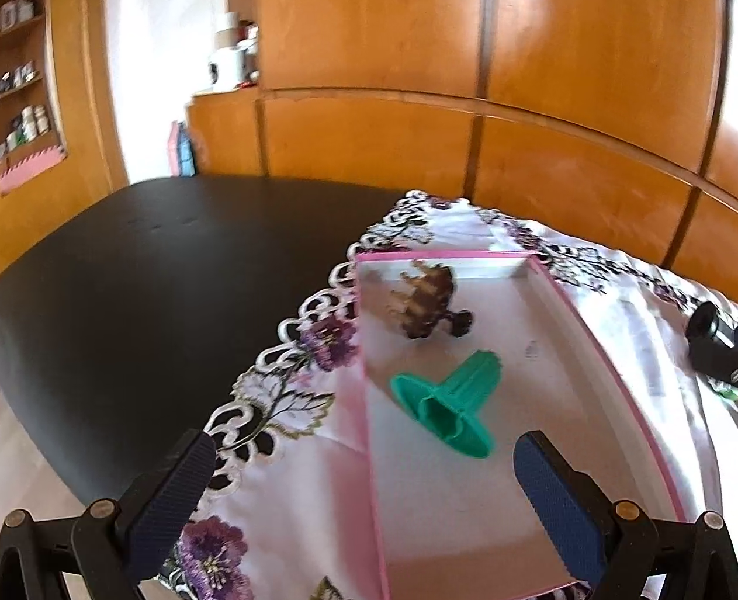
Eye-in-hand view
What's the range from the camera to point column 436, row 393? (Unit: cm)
Close to 20.8 centimeters.
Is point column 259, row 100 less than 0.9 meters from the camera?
Yep
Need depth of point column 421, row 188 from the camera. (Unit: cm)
It's 59.0 centimeters away.
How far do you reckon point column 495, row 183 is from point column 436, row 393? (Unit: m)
Looks like 0.441 meters.
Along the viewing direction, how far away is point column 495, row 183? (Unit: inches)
It's about 21.1 inches away.
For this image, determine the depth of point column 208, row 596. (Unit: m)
It's roughly 0.137 meters from the lens.
